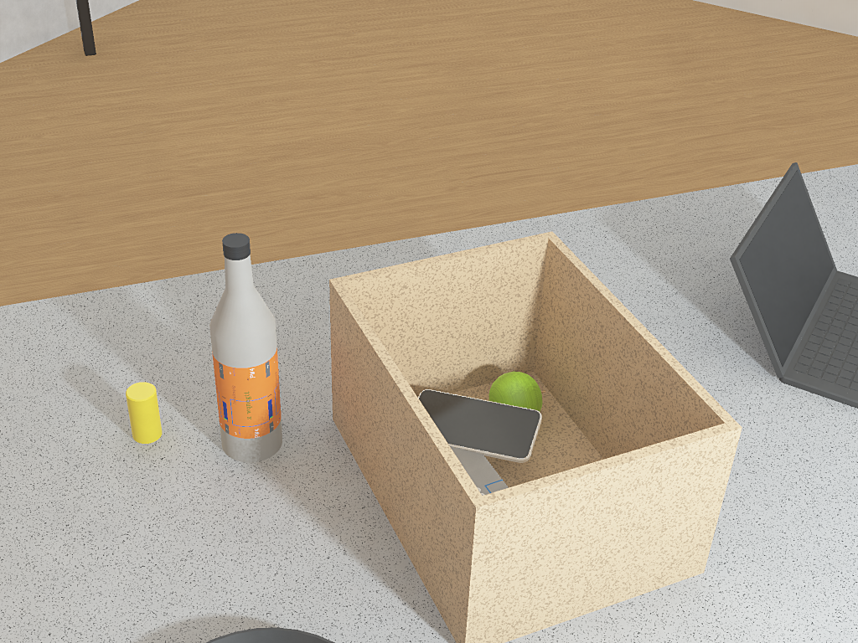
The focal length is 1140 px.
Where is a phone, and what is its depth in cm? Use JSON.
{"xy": [483, 424], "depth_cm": 139.5}
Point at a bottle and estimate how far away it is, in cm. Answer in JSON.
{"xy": [245, 361], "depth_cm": 131.5}
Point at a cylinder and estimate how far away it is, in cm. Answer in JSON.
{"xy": [143, 413], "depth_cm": 139.9}
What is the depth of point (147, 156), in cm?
335.8
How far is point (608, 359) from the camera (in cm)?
136.2
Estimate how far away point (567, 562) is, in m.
1.168
